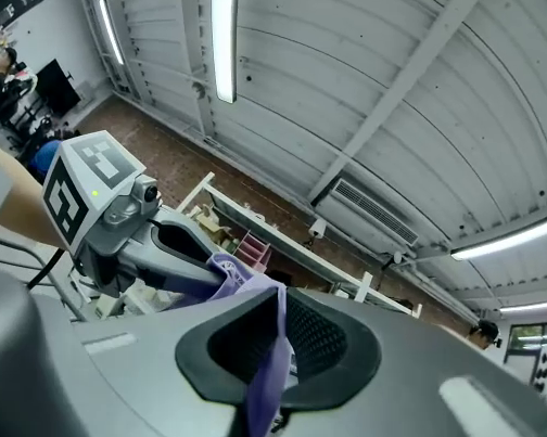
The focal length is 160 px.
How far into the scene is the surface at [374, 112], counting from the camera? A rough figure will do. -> 0.9m
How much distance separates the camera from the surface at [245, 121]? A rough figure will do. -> 2.0m
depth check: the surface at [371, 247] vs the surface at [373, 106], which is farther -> The surface at [371, 247]
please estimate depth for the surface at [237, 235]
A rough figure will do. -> 2.1m
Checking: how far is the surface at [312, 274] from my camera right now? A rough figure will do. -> 2.1m
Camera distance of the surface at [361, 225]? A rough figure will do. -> 1.9m
